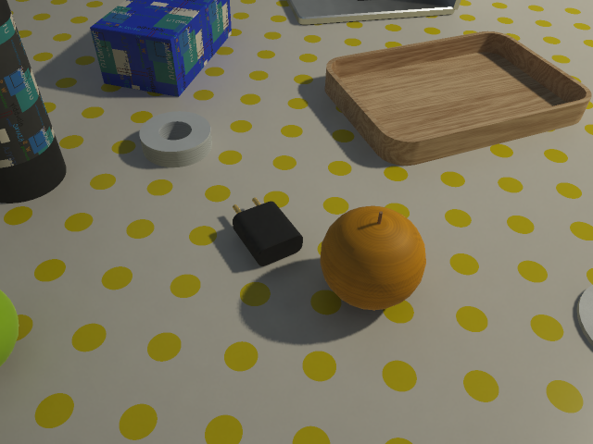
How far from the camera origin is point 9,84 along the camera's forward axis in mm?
405

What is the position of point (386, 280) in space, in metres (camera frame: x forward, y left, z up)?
(0.351, -0.060, -0.039)

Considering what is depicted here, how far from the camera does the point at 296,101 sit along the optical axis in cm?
60.0

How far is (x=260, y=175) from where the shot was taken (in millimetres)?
505

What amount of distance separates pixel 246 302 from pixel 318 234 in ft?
0.301

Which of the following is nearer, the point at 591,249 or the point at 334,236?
the point at 334,236

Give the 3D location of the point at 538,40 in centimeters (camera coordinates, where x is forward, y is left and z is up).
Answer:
(72.9, -33.5, 25.2)

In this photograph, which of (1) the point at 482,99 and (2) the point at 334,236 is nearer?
(2) the point at 334,236

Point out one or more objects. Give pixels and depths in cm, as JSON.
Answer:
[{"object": "box", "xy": [159, 43], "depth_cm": 55.7}, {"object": "plug", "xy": [267, 232], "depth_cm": 42.1}, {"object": "tray", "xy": [452, 95], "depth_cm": 61.2}]

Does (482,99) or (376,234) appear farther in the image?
(482,99)

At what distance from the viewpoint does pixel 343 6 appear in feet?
2.499

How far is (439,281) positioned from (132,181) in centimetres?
29.0

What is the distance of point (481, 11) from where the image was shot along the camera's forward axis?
0.792 metres

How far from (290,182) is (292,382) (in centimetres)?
20.6

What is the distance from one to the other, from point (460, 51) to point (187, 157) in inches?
15.42

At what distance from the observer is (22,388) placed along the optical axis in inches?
13.55

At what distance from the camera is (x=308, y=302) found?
15.71 inches

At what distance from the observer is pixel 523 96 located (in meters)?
0.615
